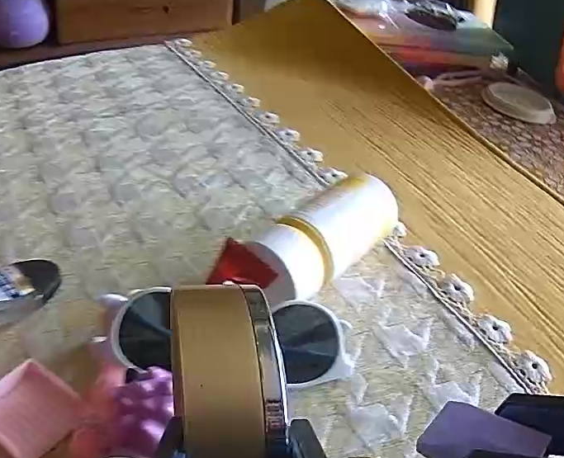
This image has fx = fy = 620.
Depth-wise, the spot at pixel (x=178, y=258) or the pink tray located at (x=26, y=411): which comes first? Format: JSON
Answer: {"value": "pink tray located at (x=26, y=411)"}
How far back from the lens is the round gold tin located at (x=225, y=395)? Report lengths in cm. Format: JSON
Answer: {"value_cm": 12.5}
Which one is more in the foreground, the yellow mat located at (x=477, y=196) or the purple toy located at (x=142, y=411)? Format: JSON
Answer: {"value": "purple toy"}
